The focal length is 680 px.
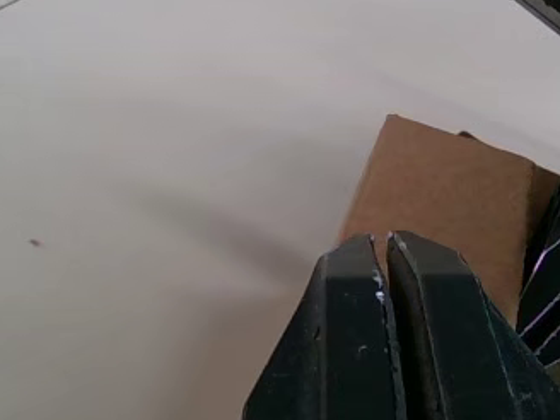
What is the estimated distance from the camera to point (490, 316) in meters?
0.07

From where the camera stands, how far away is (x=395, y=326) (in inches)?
2.75

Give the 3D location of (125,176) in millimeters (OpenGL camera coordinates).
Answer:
(-48, 11, -212)

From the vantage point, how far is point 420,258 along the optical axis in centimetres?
8.1

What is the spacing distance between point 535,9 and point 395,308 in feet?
0.36

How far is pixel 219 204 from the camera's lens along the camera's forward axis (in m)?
0.21

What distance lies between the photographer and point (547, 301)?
0.11 metres

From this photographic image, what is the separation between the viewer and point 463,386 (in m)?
0.06

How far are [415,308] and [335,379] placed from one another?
1.5 centimetres

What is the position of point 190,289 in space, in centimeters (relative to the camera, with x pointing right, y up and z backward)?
(-2.4, -2.2, -18.6)

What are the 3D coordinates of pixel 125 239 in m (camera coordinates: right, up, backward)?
(-0.044, -0.008, -0.195)

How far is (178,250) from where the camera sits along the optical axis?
19.6 centimetres

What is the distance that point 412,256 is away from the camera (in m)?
0.08

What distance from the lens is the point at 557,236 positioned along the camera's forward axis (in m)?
0.11

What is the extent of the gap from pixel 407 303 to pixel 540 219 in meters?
0.06

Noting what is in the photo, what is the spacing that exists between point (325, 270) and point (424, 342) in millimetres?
16
